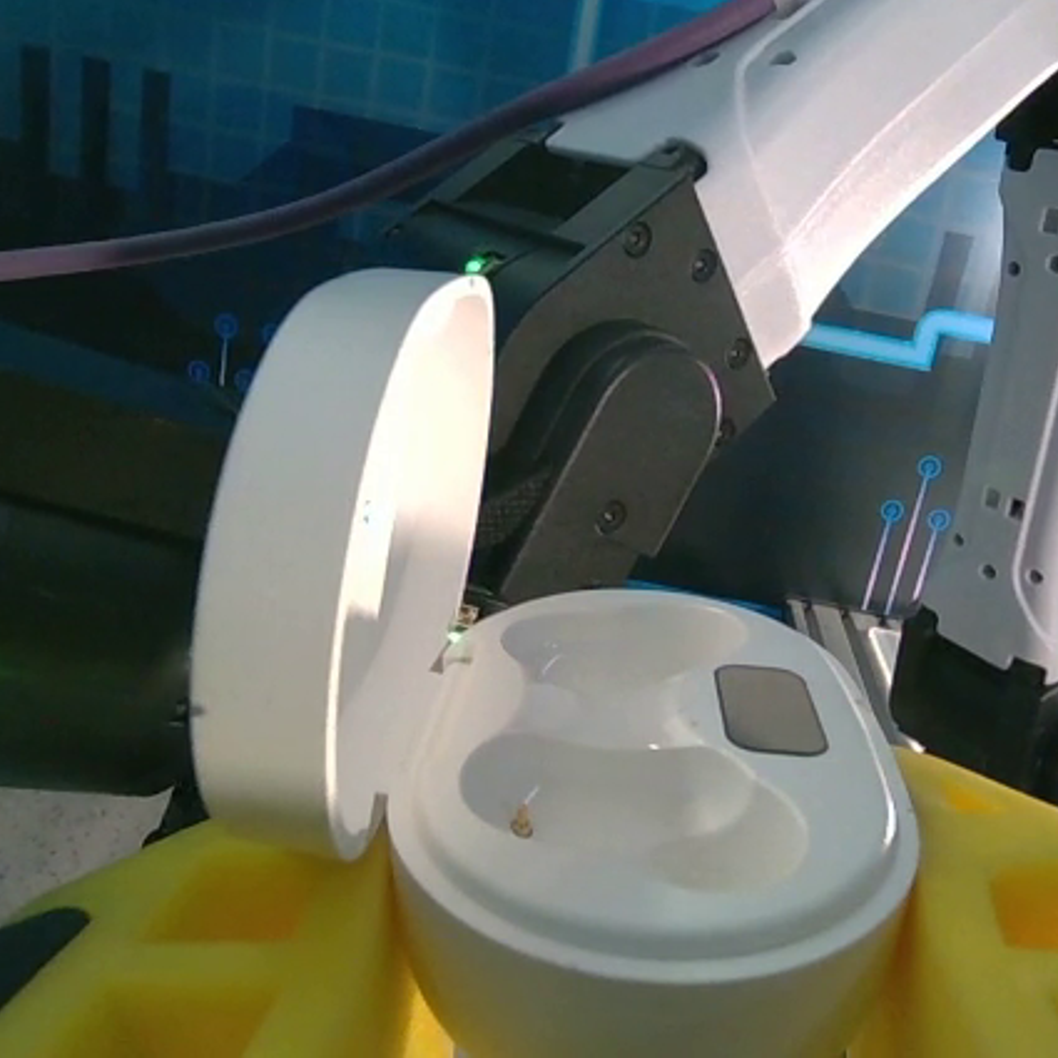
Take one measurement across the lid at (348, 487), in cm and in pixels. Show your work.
True size ≈ 4.4 cm
Edges: (282, 844), (389, 272)
Apparent size = sqrt((389 - 282)^2 + (844 - 272)^2) = 582 px
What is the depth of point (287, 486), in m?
0.064
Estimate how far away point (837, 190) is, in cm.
20.9
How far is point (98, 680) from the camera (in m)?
0.143
